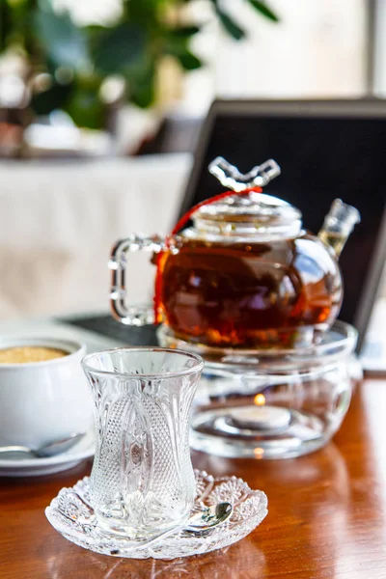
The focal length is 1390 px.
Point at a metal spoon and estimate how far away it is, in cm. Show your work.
Position in the image: (192, 525)
Endpoints: (111, 554), (233, 510)
Span in the image = sqrt((233 - 111)^2 + (554 - 510)^2) = 130 px
True span ≈ 7.8 cm
Distance = focal length * true span / span in the image = 1390 * 7.8 / 130 = 83.4 cm
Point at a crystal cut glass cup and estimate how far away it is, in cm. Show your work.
Position in the image: (142, 438)
Endpoints: (140, 538), (144, 347)
Span in the image = sqrt((144 - 140)^2 + (538 - 347)^2) = 191 px
True span ≈ 11.5 cm
Distance = focal length * true span / span in the image = 1390 * 11.5 / 191 = 83.7 cm
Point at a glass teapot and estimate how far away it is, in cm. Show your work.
Position in the image: (241, 267)
Endpoints: (112, 289), (340, 252)
Span in the image = sqrt((340 - 112)^2 + (289 - 252)^2) = 231 px
True span ≈ 16.8 cm
Distance = focal length * true span / span in the image = 1390 * 16.8 / 231 = 101.1 cm
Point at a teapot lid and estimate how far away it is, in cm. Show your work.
Position in the image: (248, 204)
Endpoints: (202, 205), (300, 219)
Span in the image = sqrt((300 - 202)^2 + (219 - 205)^2) = 99 px
True span ≈ 7.3 cm
Distance = focal length * true span / span in the image = 1390 * 7.3 / 99 = 102.5 cm
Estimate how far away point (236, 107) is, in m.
1.470
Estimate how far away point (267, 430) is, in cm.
102.6
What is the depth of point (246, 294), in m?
0.986
